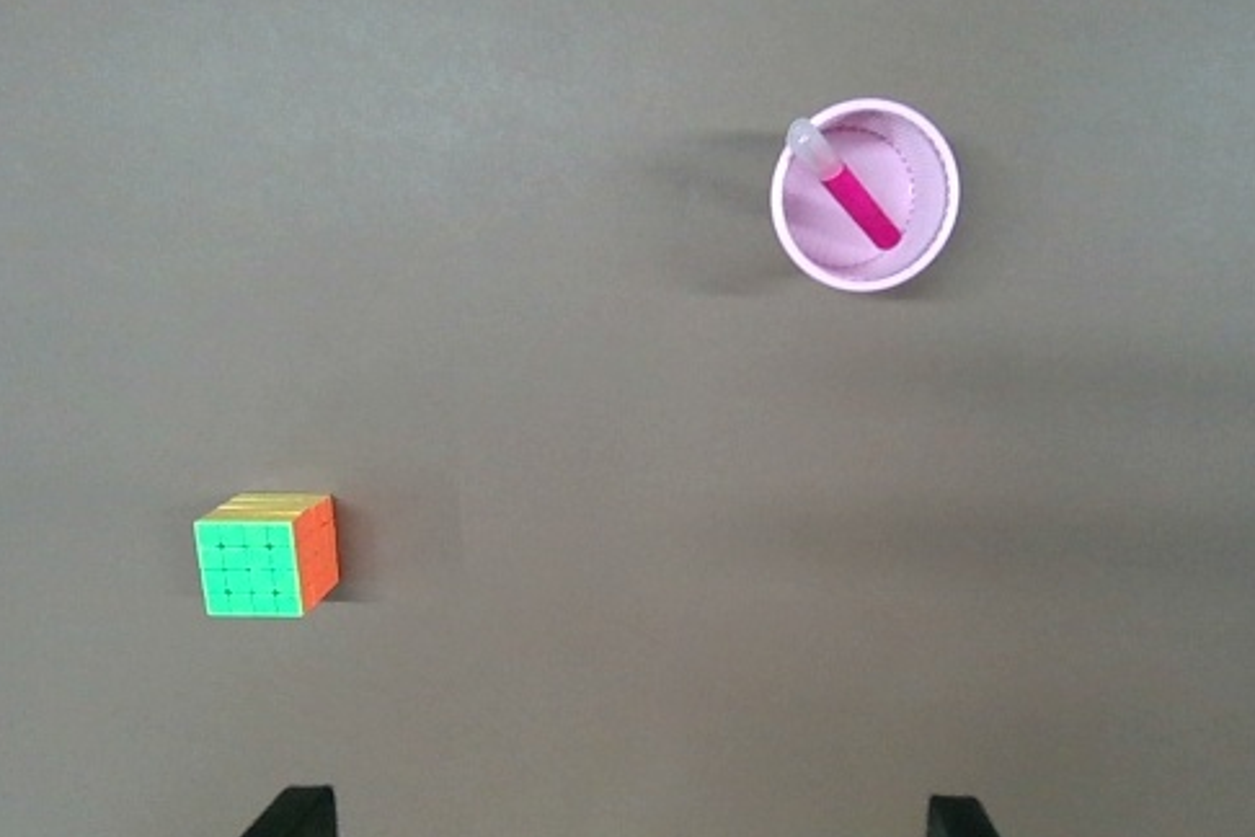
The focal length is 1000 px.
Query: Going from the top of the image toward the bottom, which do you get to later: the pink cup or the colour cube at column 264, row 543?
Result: the colour cube
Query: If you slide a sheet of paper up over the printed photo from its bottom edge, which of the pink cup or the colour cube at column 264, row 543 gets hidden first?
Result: the colour cube
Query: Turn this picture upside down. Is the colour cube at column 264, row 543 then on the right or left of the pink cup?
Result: right
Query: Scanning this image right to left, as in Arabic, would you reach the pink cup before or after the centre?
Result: before
